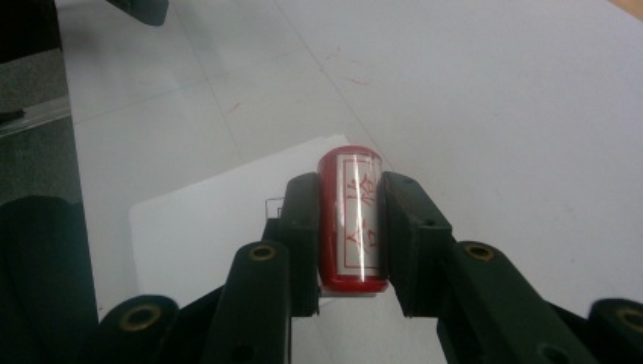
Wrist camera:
In this photo, does the red stamp lie less than 0.05 m from the point the shot was taken from? Format: JSON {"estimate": false}
